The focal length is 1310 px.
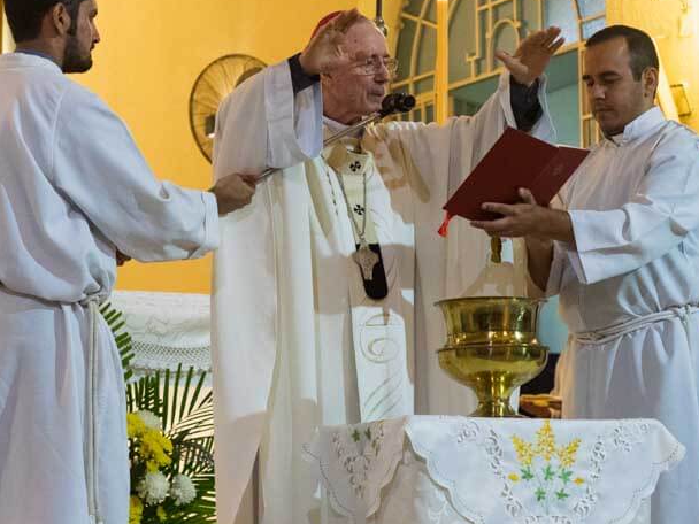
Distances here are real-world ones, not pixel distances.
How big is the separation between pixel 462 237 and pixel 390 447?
1.17 meters

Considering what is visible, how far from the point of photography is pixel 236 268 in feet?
13.3

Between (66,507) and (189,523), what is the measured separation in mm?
1291

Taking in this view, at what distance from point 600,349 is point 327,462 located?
1.01 metres

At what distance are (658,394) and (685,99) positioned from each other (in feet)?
8.18

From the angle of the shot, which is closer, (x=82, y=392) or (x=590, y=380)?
(x=82, y=392)

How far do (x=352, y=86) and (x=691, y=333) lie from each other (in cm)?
134

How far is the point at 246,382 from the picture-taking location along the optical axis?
3.97 meters

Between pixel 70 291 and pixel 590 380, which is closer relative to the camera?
pixel 70 291

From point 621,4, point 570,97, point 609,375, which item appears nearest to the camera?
point 609,375

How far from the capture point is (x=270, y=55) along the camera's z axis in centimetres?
1022

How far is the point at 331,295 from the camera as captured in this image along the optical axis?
4.19 metres

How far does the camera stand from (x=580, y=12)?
7890 millimetres

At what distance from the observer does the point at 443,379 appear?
424 cm

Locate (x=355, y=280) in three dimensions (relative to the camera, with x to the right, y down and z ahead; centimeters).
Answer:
(2, 6, 421)

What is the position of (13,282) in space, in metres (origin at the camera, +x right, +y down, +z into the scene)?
(-0.84, 0.05, 3.27)

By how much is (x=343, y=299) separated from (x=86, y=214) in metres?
1.06

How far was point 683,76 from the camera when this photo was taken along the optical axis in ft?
20.1

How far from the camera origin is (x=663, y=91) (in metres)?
5.96

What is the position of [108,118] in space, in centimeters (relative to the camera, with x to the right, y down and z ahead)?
(-63, -38, 344)

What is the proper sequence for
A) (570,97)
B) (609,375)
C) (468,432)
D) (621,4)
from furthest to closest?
(570,97) > (621,4) > (609,375) > (468,432)

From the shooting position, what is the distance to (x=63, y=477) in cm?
329
